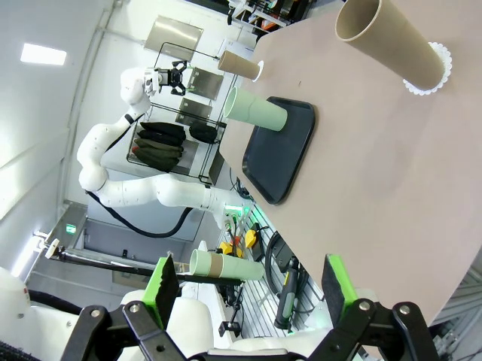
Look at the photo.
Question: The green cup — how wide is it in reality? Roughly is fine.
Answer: About 7 cm.

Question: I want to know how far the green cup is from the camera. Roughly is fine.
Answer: About 67 cm.

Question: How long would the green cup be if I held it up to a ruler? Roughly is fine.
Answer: About 17 cm.

